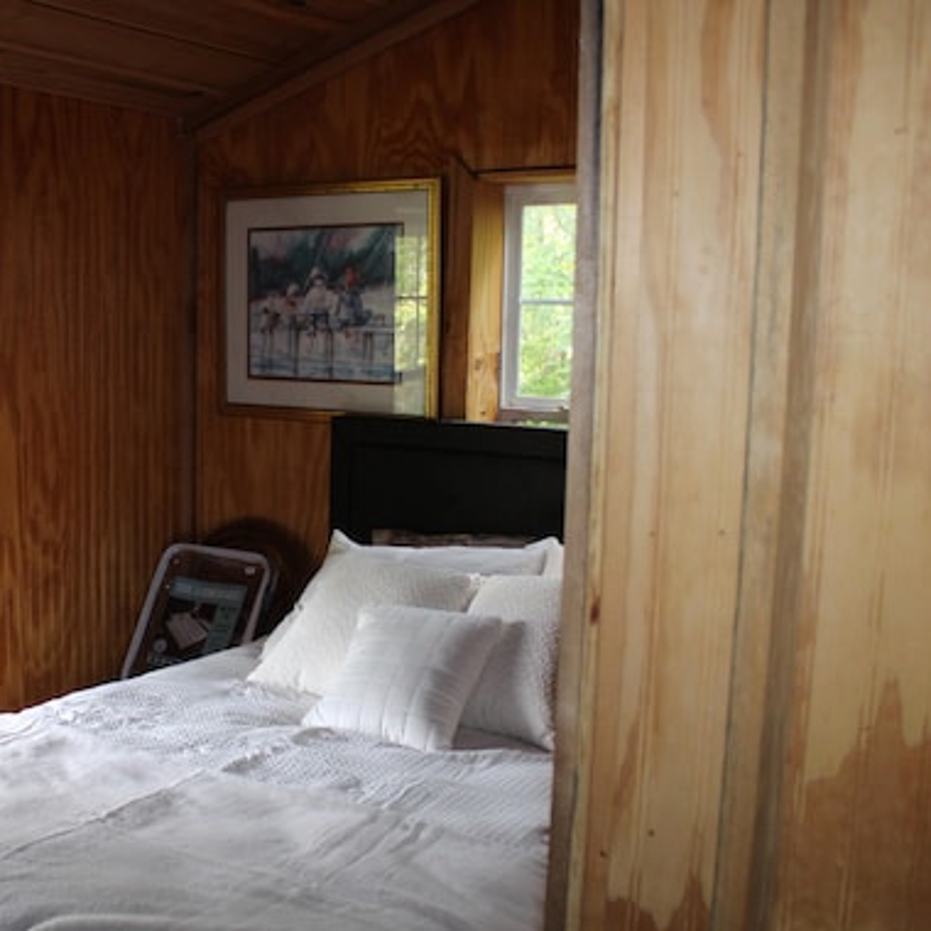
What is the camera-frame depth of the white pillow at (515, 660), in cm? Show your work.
Edges: (516, 575), (509, 737)
Actual size across the line of sight ~ 36.9 cm
Apparent size = sqrt((516 - 509)**2 + (737 - 575)**2) = 162 px
Focal length ~ 1300 px
Distance from the camera = focal length * actual size / apparent size = 1300 * 36.9 / 162 = 296.1 cm
